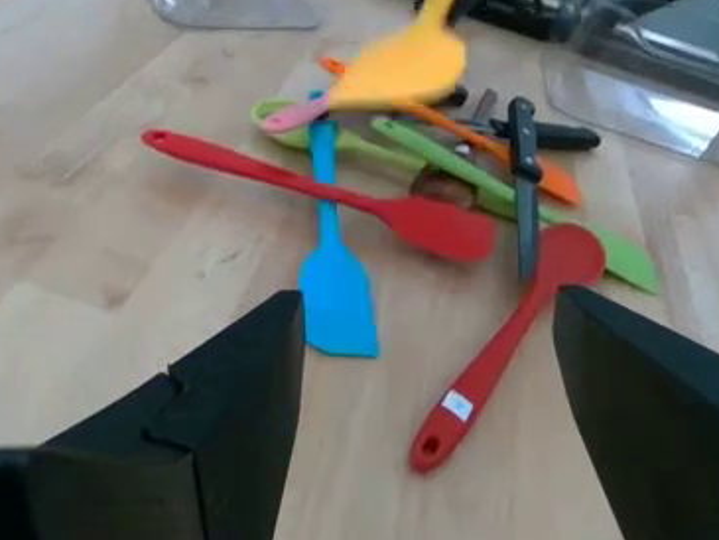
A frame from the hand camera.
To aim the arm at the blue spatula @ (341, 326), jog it 2.2 cm to the left and 10.8 cm down.
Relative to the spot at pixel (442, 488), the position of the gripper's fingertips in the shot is higher.
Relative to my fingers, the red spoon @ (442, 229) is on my right.
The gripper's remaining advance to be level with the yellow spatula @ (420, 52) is 18.6 cm.
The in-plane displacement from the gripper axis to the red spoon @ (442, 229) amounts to 3.2 cm to the right and 8.6 cm down.
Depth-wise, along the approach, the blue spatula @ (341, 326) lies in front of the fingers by 17.3 cm.
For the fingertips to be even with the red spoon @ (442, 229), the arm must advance 24.0 cm.
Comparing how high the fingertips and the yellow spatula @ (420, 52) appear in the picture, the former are lower.
